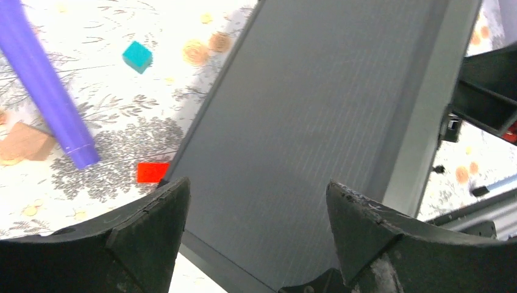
The orange-red block located at (151, 171): still ahead of the fingertips after they advance 20cm in the direction they face? (Y/N) N
From the TCP, which is closer: the purple cylinder located at (20, 47) or the teal block located at (137, 55)? the teal block
Tell me the sideways distance I'd have to cover to line up with the orange-red block located at (151, 171). 12.8cm to the left
